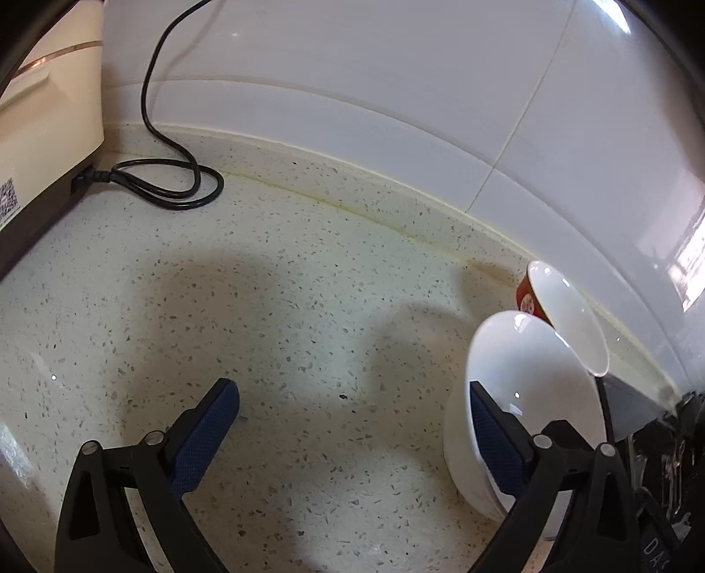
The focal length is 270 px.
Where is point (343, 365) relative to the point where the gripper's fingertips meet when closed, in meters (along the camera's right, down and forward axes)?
(-0.002, -0.002, 0.013)

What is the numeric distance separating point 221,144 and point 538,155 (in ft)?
0.970

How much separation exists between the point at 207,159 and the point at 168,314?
0.603 ft

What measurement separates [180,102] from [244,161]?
113mm

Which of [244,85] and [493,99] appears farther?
[244,85]

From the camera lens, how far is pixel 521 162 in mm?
181

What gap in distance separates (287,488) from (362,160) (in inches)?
9.54

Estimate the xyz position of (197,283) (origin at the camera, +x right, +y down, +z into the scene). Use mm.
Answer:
(-90, -12, 147)

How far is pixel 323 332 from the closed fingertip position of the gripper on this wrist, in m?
0.032

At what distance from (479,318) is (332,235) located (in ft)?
0.445

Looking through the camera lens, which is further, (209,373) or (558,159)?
(558,159)

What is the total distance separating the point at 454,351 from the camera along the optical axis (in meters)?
0.173

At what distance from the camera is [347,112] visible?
0.189 metres

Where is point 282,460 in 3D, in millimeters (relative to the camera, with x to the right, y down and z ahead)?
(-29, 69, 104)

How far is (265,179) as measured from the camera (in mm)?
233

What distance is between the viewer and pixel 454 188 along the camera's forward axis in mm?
218

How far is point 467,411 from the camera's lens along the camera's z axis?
0.082 metres

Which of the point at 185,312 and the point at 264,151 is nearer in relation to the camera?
the point at 185,312

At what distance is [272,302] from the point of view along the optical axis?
0.510 feet

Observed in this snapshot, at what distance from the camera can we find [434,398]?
0.477 ft

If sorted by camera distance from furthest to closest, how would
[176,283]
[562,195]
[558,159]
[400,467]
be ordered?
[562,195] → [558,159] → [176,283] → [400,467]

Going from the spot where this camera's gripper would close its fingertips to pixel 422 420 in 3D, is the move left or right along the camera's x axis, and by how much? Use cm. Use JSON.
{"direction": "right", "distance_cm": 4.1}

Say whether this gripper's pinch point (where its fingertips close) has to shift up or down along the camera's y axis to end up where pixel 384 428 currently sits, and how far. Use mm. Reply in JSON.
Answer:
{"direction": "down", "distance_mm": 28}

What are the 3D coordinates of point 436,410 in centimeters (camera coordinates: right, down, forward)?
(5.0, 6.0, 14.1)

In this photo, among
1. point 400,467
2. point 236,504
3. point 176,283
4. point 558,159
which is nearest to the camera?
point 236,504

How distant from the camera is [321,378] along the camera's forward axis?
0.135m
